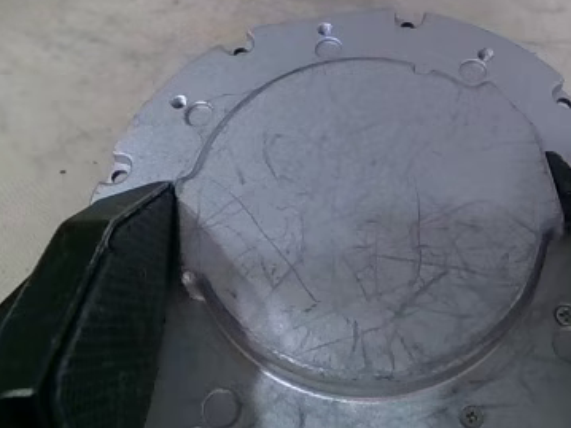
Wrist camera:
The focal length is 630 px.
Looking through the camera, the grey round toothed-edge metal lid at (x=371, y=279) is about 9.2 centimeters away.
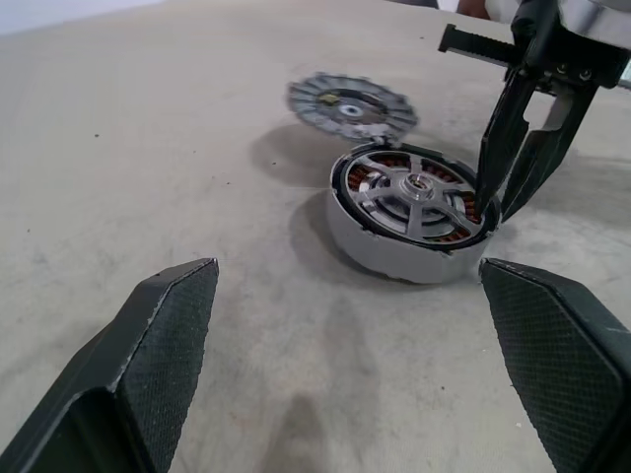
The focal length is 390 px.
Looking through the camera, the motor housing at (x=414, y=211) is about 20.8 centimeters away.
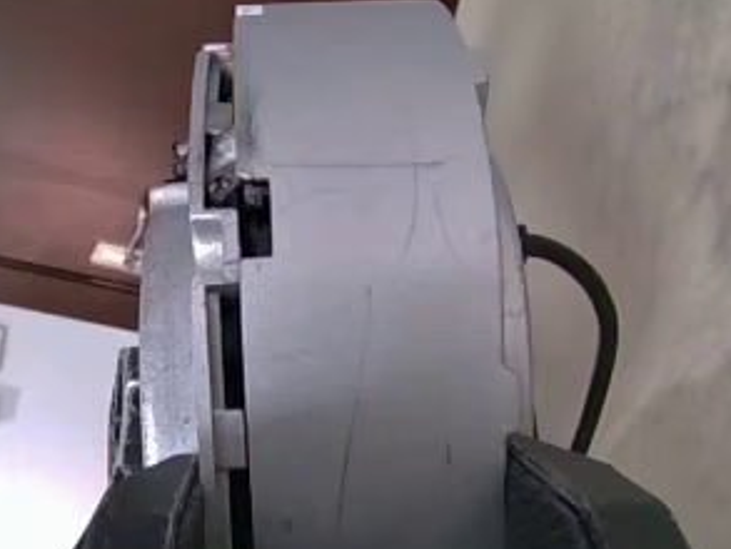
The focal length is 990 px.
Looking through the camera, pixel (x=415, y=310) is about 9.8 centimeters away.
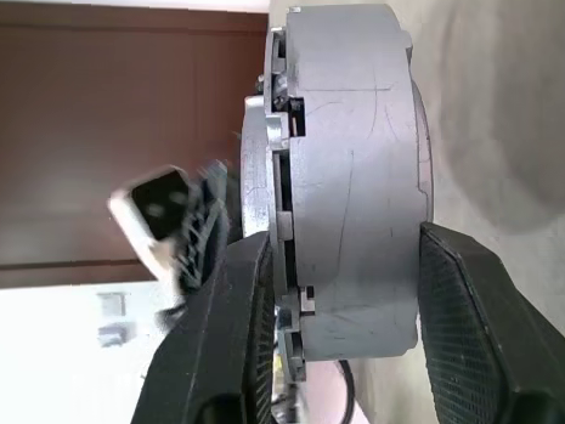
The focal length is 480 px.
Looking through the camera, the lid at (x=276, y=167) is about 9.8 centimeters away.
